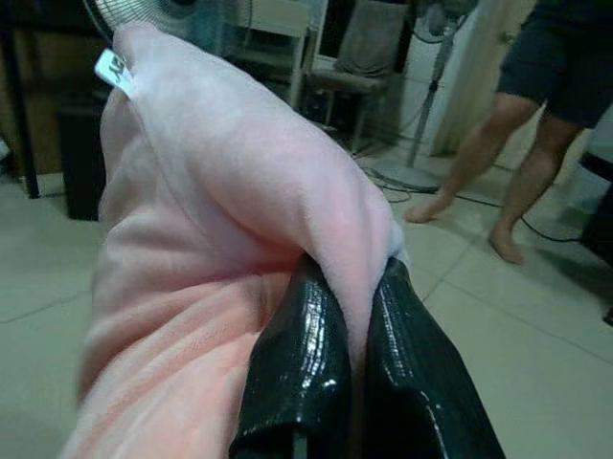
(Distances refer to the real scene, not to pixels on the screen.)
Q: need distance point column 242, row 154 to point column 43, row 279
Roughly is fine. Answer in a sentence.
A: Point column 242, row 154 and point column 43, row 279 are 93 centimeters apart.
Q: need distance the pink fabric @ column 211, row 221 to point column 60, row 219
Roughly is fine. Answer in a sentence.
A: The pink fabric @ column 211, row 221 and point column 60, row 219 are 107 centimeters apart.
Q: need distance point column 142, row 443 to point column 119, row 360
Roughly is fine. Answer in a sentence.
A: Point column 142, row 443 and point column 119, row 360 are 4 centimeters apart.
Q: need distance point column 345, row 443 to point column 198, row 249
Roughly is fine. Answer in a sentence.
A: Point column 345, row 443 and point column 198, row 249 are 8 centimeters apart.
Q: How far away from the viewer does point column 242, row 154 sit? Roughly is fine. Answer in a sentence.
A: The distance from the camera to point column 242, row 154 is 11 centimeters.
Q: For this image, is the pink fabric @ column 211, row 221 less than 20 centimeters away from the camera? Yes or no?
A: yes
